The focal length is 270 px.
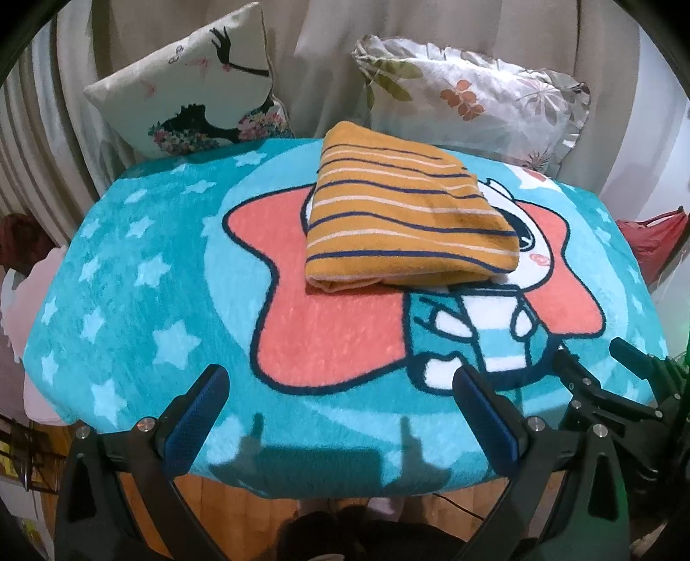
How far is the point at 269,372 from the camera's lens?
0.202 meters

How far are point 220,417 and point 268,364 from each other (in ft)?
0.200

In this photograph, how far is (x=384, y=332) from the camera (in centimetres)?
22.4

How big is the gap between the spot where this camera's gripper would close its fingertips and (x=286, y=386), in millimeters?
89

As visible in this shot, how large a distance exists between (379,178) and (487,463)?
0.285 metres

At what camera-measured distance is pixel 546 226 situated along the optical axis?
0.317 m

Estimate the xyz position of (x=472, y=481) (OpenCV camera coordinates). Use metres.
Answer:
(0.108, 0.160, 0.155)

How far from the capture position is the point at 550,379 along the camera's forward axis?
192mm

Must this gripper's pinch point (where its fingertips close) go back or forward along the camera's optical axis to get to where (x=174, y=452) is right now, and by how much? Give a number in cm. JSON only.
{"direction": "back", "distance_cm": 7.1}

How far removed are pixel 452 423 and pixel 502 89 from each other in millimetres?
500

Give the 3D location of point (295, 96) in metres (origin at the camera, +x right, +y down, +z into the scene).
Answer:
(-0.086, -0.359, 0.400)

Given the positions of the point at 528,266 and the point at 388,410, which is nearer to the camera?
the point at 388,410

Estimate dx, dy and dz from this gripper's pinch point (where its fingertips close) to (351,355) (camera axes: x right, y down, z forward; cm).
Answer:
(0.8, 2.0, 8.2)

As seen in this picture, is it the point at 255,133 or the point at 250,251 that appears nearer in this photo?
the point at 250,251

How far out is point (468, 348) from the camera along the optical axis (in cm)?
21.5

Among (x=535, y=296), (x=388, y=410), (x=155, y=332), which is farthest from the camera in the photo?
(x=535, y=296)

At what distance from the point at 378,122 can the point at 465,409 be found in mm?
474

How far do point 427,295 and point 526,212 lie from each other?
258 millimetres

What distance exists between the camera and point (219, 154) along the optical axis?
0.401 m

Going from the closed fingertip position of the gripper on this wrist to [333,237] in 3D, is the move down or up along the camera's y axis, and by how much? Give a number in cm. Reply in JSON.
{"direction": "up", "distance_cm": 7.9}

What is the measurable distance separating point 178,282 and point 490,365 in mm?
325

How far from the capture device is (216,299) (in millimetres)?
240

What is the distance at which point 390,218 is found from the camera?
0.784ft

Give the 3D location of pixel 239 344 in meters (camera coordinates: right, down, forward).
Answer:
(-0.089, 0.049, 0.215)

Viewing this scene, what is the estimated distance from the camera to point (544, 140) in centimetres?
35.0

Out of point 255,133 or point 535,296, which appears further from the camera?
point 255,133

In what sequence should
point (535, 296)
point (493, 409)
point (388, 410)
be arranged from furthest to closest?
point (535, 296), point (388, 410), point (493, 409)
